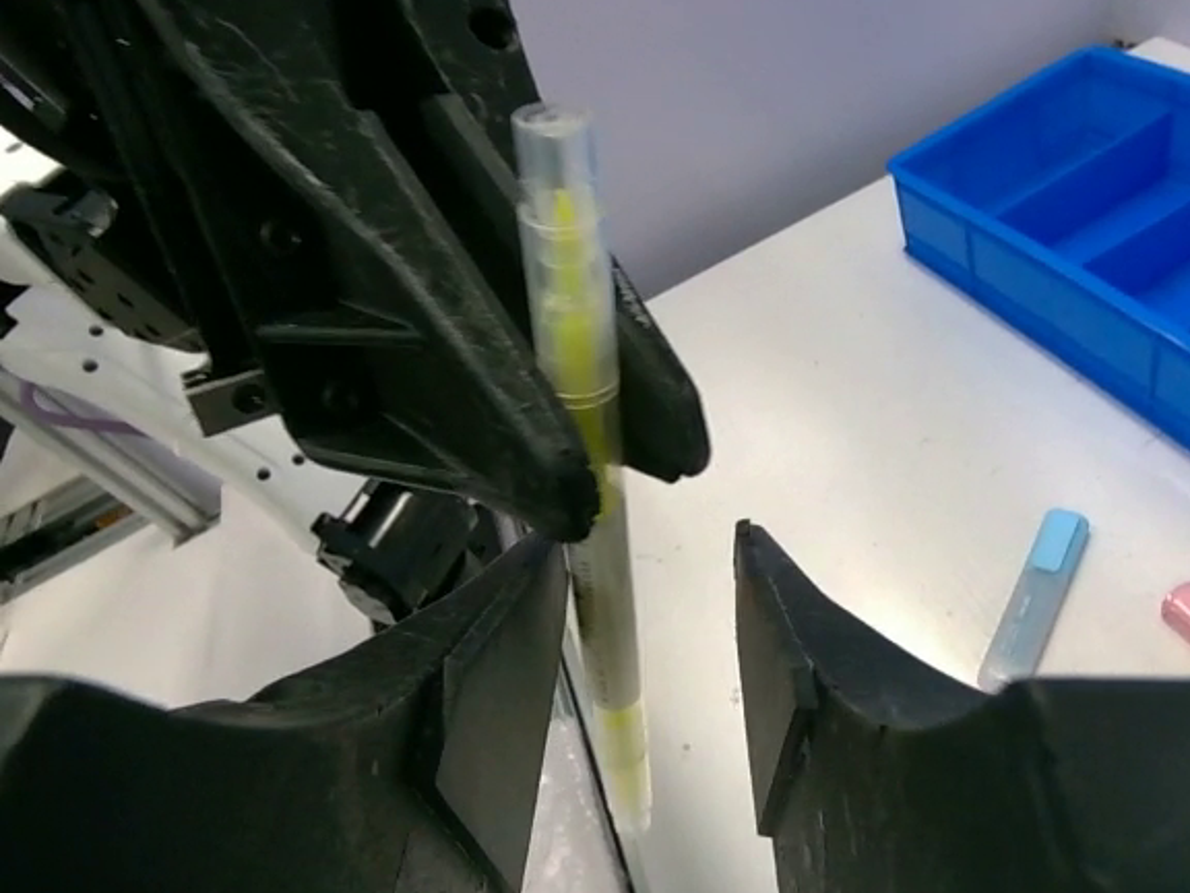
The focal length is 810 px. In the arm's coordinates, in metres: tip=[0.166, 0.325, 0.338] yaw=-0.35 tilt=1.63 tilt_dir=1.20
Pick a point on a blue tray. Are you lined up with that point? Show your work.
Blue tray: pixel (1095, 321)
Where the gripper would land if lowered vertically: (647, 542)
Error right in the image ≈ 0.179 m
Error up in the image ≈ 0.300 m
Image right, in the arm's axes = (cos(yaw), sin(yaw)) = (cos(-0.35), sin(-0.35)) = (0.939, -0.343)
Image up, in the arm's axes = (-sin(yaw), cos(yaw)) = (0.343, 0.939)
Move = error right · image right + error up · image up = 0.179 · (0.939, -0.343) + 0.300 · (0.343, 0.939) = (0.271, 0.220) m
Goal = tip + move = (0.166, 0.325) + (0.271, 0.220) = (0.437, 0.545) m
Length of the move = √(0.271² + 0.220²) = 0.349 m
Lined up (within 0.02 m)? 0.349 ≥ 0.02, so no
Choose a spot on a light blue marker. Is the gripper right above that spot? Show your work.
Light blue marker: pixel (1034, 594)
Where the gripper would land if lowered vertically: (647, 542)
Error right in the image ≈ 0.101 m
Error up in the image ≈ 0.157 m, after correcting for the viewing angle (in raw pixels, the point is below the landing spot)
Image right, in the arm's axes = (cos(yaw), sin(yaw)) = (cos(-0.35), sin(-0.35)) = (0.939, -0.343)
Image up, in the arm's axes = (-sin(yaw), cos(yaw)) = (0.343, 0.939)
Move = error right · image right + error up · image up = 0.101 · (0.939, -0.343) + 0.157 · (0.343, 0.939) = (0.149, 0.113) m
Goal = tip + move = (0.166, 0.325) + (0.149, 0.113) = (0.315, 0.438) m
Length of the move = √(0.149² + 0.113²) = 0.187 m
Lined up (within 0.02 m)? 0.187 ≥ 0.02, so no
